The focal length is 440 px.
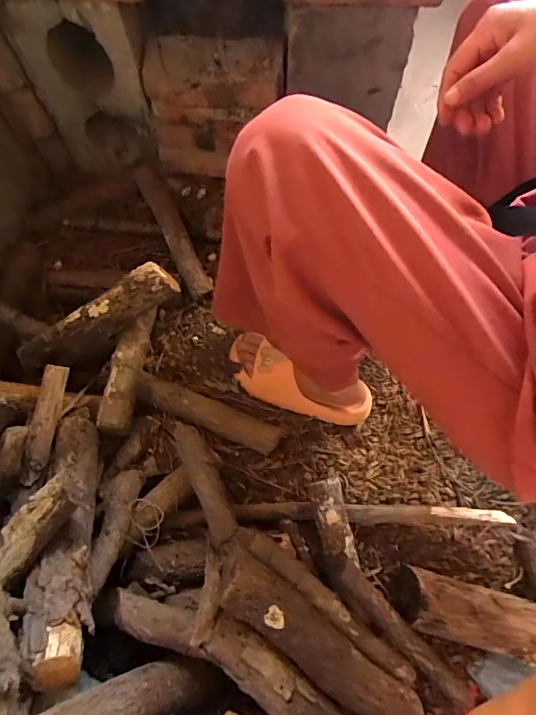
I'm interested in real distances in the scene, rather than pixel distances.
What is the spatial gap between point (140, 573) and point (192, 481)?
0.153m

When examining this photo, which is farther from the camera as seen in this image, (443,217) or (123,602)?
(123,602)

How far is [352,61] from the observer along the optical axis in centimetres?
76.1

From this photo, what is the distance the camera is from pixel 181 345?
2.687ft

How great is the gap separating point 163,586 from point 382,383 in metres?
0.502

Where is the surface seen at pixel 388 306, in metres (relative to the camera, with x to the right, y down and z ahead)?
(0.101, -0.043, 0.366)

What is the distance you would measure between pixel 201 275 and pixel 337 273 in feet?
1.728

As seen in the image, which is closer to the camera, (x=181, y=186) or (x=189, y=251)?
(x=189, y=251)

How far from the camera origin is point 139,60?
867mm

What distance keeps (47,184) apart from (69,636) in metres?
1.038

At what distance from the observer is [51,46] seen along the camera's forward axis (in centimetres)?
81.1

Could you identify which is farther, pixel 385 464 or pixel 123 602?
pixel 385 464

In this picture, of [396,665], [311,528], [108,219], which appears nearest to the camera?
[396,665]

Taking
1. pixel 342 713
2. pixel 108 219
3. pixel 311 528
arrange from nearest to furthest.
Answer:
pixel 342 713 → pixel 311 528 → pixel 108 219

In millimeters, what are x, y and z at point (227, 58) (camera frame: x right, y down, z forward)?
(-75, -552, 807)

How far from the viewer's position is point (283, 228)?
35.6 cm

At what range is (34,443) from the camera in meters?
0.617

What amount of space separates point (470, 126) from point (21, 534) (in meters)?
0.649

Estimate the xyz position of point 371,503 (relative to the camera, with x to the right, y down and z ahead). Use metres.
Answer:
(0.171, 0.241, 0.724)

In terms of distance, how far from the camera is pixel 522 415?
35.7cm

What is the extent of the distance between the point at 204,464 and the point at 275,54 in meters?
0.736

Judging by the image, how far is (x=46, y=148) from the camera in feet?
3.387

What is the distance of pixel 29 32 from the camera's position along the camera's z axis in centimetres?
78.3
